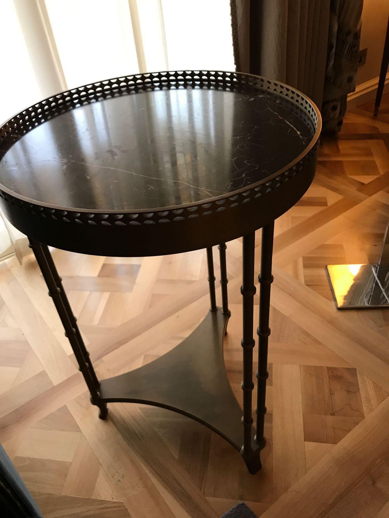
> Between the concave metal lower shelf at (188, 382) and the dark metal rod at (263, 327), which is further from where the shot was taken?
concave metal lower shelf
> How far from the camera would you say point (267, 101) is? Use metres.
1.23
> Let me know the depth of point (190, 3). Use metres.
1.81
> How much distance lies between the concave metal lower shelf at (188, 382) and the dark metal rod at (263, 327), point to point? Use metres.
0.34
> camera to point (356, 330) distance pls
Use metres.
1.60
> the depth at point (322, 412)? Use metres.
1.44
